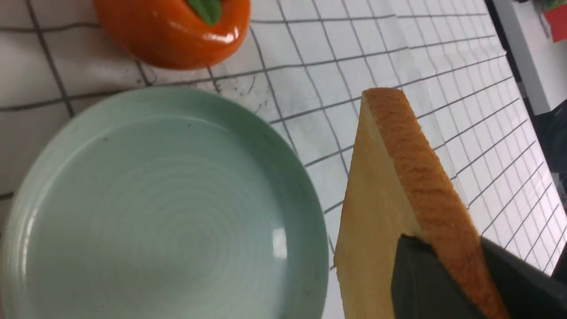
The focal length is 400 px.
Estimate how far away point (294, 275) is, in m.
0.28
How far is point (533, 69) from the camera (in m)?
0.92
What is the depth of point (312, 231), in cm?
28.8
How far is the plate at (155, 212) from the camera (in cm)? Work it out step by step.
Physical size ≈ 18.5 cm
Edge pixels: (13, 203), (319, 203)
Size in the image = 319 − 13 = 306 px
Depth = focal length × physical size ÷ size in the image = 400 × 18.5 ÷ 306 = 24.2 cm
